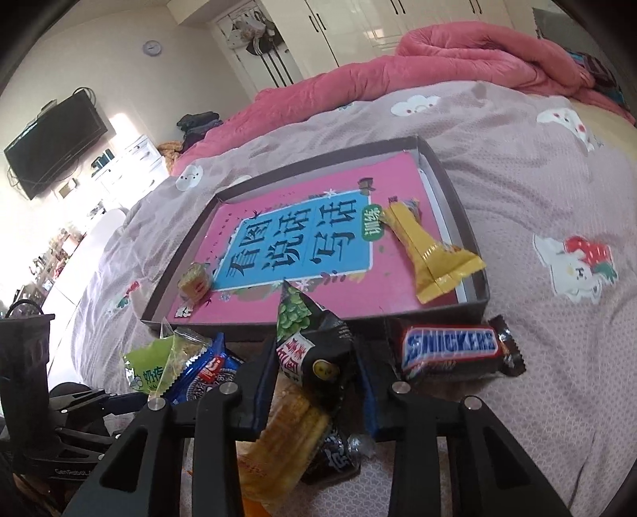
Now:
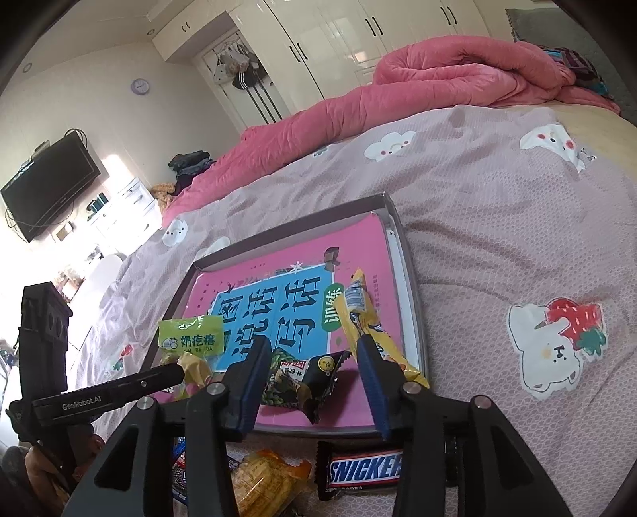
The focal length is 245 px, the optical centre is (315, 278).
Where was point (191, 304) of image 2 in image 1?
[212, 232]
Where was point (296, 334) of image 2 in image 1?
[335, 245]
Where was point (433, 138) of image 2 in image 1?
[457, 104]
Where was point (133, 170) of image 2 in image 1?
[141, 129]
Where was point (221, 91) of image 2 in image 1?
[234, 55]
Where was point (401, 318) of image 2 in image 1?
[440, 231]
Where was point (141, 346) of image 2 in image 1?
[150, 280]
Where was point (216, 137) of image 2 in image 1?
[226, 100]
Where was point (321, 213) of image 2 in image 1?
[354, 147]
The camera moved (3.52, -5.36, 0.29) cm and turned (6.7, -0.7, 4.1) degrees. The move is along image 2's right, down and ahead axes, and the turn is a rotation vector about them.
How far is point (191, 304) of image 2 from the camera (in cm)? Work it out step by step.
In image 1: (212, 232)
Lens distortion: too large to triangulate
Estimated depth ≈ 32.1 cm
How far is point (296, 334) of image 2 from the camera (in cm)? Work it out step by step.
In image 1: (335, 245)
Lens distortion: small
Without the rotation = (335, 245) rotated by (-6.7, 0.7, -4.1) degrees = (336, 272)
Shift in y = 272 - 334 = -62 px
Pixels from centre = 272 - 278 = -6 px
Depth = (focal length × move down - pixels from centre × move ahead) / shift = (245 × (-5.36) - (-6) × 0.29) / (-62) = (-1313.2 - (-1.74)) / (-62) = -1311.46 / (-62) = 21.2 cm
